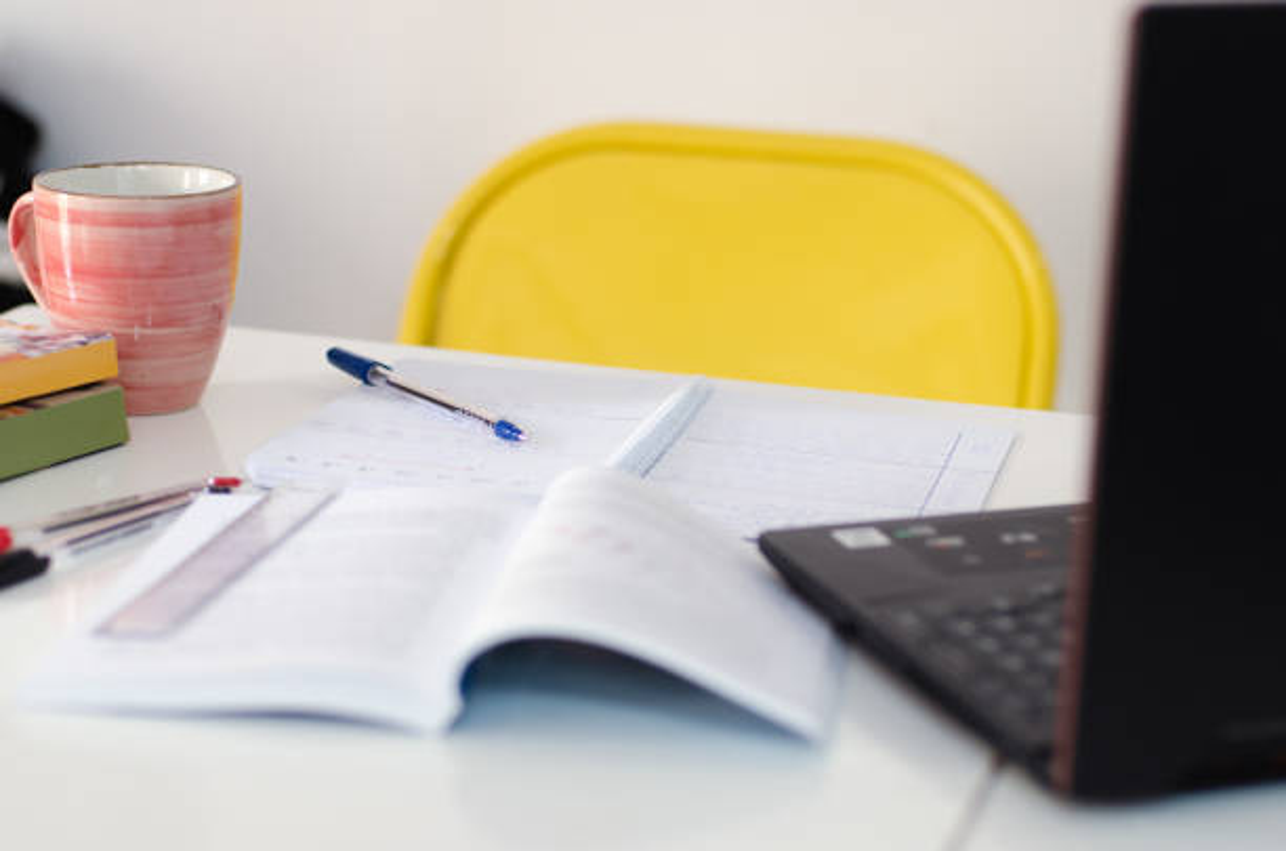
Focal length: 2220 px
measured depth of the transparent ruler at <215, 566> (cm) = 87.1
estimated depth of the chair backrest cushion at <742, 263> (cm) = 147.5
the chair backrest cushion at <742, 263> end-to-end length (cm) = 41.1
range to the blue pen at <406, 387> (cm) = 114.5
